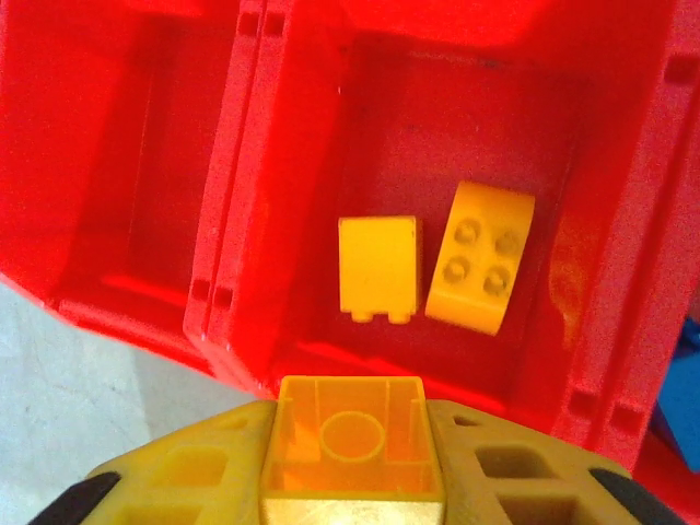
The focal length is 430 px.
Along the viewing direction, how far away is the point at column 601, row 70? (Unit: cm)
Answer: 15.7 cm
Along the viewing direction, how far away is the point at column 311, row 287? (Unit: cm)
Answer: 20.6 cm
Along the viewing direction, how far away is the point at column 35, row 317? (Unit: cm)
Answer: 28.0 cm
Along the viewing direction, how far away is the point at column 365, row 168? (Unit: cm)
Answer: 20.5 cm
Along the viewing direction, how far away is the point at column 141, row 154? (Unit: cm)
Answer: 24.0 cm
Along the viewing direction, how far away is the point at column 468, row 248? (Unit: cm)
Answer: 17.4 cm
